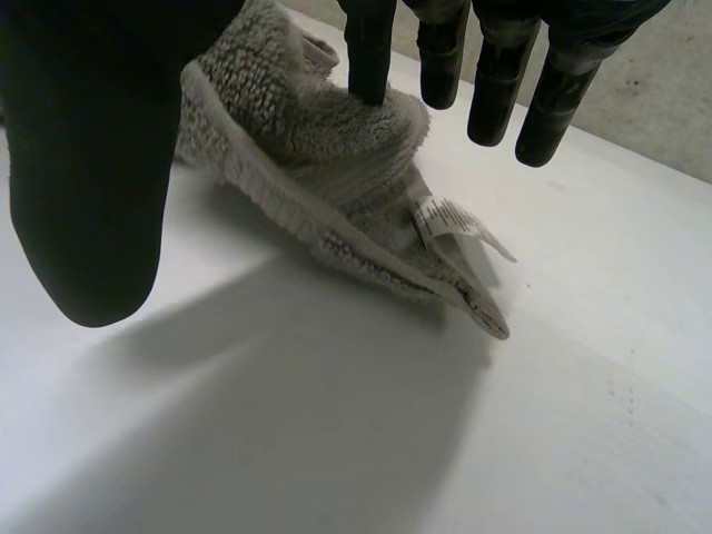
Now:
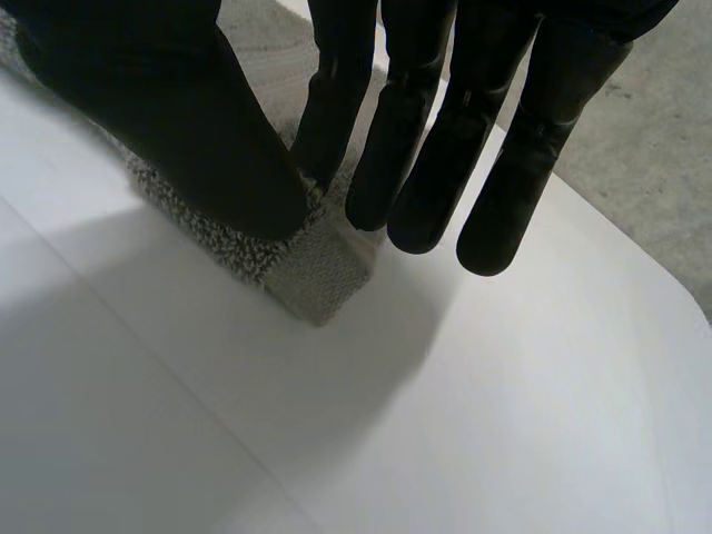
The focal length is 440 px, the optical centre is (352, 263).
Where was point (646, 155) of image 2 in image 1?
out of view
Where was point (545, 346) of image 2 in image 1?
out of view
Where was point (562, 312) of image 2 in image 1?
out of view
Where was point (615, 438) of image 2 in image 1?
out of view
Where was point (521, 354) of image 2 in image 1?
out of view
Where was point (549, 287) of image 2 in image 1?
out of view
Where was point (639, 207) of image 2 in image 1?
out of view
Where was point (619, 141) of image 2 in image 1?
out of view
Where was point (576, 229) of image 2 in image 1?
out of view
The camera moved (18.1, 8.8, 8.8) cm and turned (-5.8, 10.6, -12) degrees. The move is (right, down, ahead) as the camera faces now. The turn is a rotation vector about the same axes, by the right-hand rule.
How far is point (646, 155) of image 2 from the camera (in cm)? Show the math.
Match in image 1: out of view, so can't triangulate
Depth ≈ 49.2 cm
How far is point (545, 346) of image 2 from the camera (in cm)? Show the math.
Match in image 1: out of view, so can't triangulate
Depth ≈ 20.5 cm
